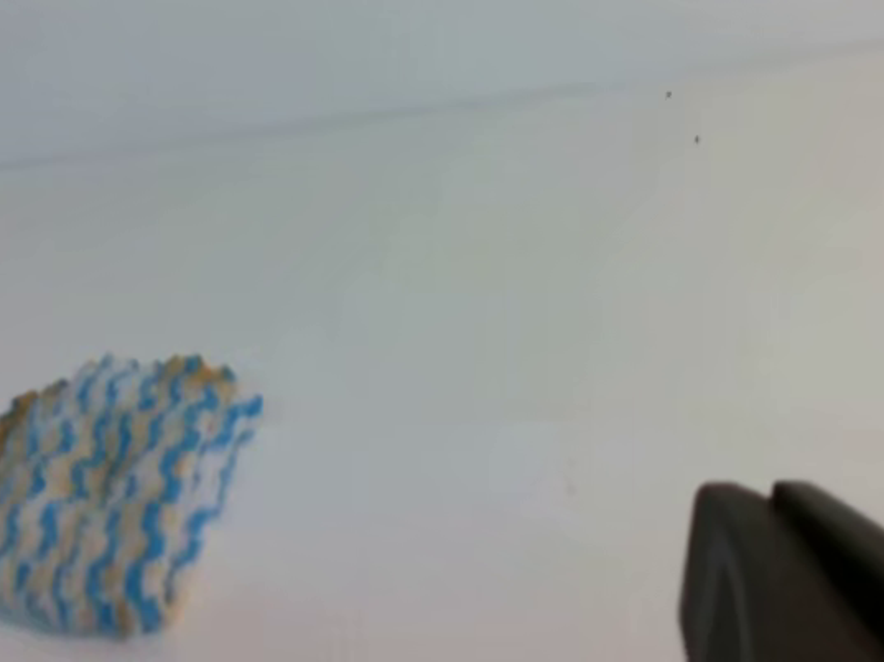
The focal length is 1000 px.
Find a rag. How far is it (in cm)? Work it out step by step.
Location: (91, 491)
Endpoints: (20, 623), (150, 362)
Size in the image = √((150 − 20)² + (623 − 362)²) = 292 px
Actual size ≈ 10.4 cm
Distance = focal length × actual size ÷ size in the image = 1000 × 10.4 ÷ 292 = 35.6 cm
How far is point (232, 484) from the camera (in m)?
0.346
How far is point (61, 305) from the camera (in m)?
0.446
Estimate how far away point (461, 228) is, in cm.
48.2
